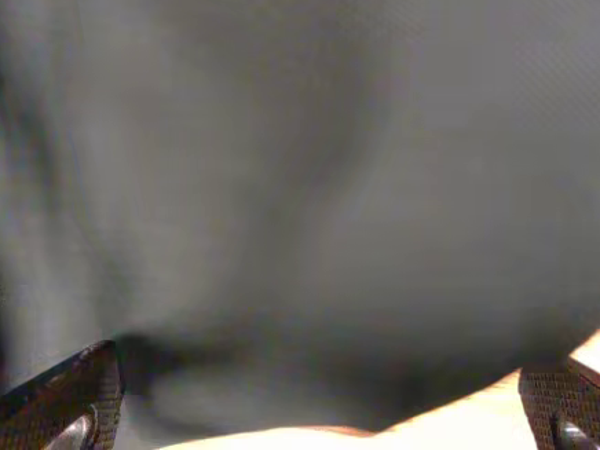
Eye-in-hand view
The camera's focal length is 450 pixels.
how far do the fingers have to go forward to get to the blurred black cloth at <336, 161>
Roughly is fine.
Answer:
Something like 2 centimeters.
